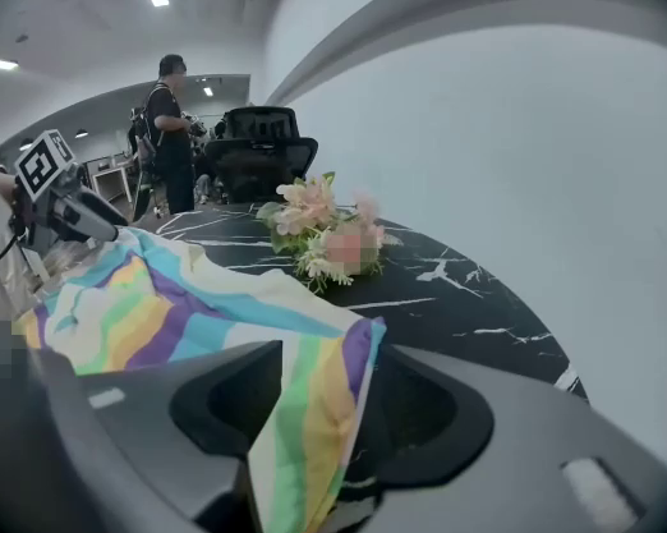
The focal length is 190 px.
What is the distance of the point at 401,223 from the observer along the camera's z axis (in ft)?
2.557

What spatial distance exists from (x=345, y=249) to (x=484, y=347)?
0.183 meters

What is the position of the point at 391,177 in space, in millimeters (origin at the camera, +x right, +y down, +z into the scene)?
(255, -387, 765)

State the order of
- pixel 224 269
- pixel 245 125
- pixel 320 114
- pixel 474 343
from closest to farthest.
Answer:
pixel 474 343 → pixel 224 269 → pixel 245 125 → pixel 320 114

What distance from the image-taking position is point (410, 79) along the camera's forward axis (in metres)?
0.514

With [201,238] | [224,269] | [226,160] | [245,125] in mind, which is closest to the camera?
[224,269]

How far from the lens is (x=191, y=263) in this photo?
8.75 inches

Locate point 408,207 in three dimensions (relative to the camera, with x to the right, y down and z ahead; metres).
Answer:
(0.305, -0.236, 0.729)

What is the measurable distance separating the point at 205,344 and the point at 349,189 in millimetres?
1107

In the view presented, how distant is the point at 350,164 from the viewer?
1.015 metres

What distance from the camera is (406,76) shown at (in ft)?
1.702

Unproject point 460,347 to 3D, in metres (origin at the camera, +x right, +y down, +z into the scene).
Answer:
(0.126, 0.082, 0.167)

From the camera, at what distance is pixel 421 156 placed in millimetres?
606

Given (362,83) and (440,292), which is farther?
(362,83)

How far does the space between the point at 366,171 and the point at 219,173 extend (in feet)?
2.430

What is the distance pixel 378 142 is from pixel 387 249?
72.7 centimetres

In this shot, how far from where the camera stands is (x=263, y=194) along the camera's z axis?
99.3cm

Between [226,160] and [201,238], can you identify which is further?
[226,160]

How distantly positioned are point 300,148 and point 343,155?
36.4 cm

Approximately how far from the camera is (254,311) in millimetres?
178

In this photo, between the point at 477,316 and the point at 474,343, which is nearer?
the point at 474,343

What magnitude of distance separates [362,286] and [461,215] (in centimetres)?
51.0

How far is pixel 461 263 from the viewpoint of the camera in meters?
0.292
